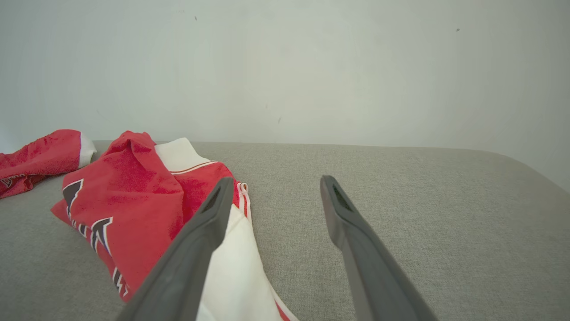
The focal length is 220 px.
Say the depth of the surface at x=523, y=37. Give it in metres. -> 0.413 m
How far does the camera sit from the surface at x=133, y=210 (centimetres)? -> 19.1 cm
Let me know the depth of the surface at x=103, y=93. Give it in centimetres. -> 63.7 cm
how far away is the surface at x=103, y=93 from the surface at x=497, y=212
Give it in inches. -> 36.7 in
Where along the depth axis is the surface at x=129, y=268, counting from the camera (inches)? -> 6.0 in
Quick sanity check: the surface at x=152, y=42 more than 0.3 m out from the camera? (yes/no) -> yes
